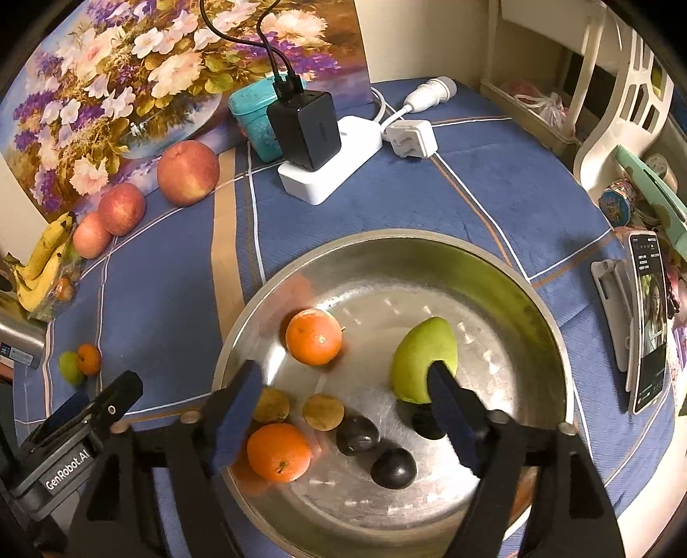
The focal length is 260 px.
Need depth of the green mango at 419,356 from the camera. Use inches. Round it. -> 5 in.
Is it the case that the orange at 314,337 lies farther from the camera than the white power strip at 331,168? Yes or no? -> No.
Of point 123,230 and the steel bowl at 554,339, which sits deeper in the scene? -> Point 123,230.
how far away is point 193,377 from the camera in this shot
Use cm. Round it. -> 18 cm.
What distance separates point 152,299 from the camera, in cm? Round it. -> 22 cm.
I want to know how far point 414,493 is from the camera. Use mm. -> 135 mm.
